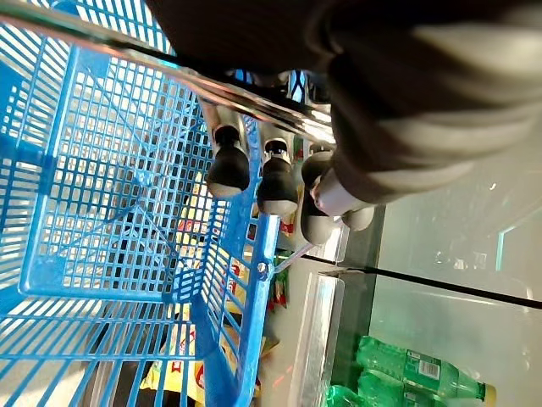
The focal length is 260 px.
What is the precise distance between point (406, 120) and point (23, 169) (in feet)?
1.365

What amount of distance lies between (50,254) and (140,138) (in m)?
0.197

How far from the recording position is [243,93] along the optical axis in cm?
9.7

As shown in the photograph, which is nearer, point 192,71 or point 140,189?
point 192,71

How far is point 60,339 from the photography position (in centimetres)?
31.0

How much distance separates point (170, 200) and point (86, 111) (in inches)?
6.20

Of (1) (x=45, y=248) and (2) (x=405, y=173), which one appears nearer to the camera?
(2) (x=405, y=173)

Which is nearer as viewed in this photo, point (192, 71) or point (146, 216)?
point (192, 71)

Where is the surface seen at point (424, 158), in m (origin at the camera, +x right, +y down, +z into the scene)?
(0.034, -0.014, 0.062)

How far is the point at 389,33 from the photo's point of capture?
4.5cm

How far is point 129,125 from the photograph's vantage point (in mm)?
382

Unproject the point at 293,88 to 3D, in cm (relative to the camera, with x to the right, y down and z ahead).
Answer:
(0.7, -5.3, 10.8)

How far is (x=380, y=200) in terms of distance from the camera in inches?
3.36

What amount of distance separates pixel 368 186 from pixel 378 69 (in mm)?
34

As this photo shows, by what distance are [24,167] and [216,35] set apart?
0.373 m

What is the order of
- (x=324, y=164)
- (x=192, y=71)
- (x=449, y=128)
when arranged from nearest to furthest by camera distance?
1. (x=449, y=128)
2. (x=192, y=71)
3. (x=324, y=164)

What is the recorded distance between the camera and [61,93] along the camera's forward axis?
1.109 ft

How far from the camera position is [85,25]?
0.082m

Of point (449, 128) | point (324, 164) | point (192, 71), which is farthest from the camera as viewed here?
point (324, 164)

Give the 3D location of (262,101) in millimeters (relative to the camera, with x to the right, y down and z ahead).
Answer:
(-6, -45, 101)

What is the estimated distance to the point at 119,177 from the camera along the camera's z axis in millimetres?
385

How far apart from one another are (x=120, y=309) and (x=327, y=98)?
413 mm

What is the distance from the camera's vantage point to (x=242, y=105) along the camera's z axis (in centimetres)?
10.3
